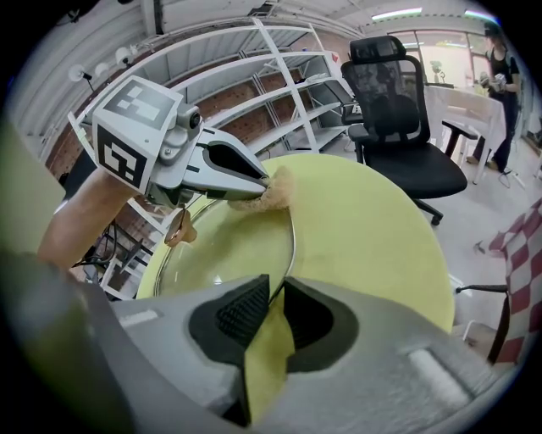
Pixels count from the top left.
I want the depth gap: how far behind the spot at (157, 189) is the spot at (260, 242)?
=> It's 6.4 cm deeper.
Depth estimate for the spot at (222, 208), please.
=> Roughly 27.8 cm.
I'd like to know the distance between the spot at (225, 197) and the spot at (222, 208).
=> 14.8 cm
Work out which of the spot at (209, 102) and the spot at (225, 197) is closer to the camera.
=> The spot at (225, 197).
Straight-line distance, the spot at (262, 176) to the spot at (335, 229)?
=> 11.1 cm
is the spot at (262, 176) further away than 40 cm from cam
Write 1 for yes and 0 for no.
=> 0
Along the viewing direction, how far away is the spot at (335, 229)?
=> It's roughly 12.9 cm from the lens.
The spot at (209, 102) is how far from the spot at (157, 189)?
=> 195.4 cm
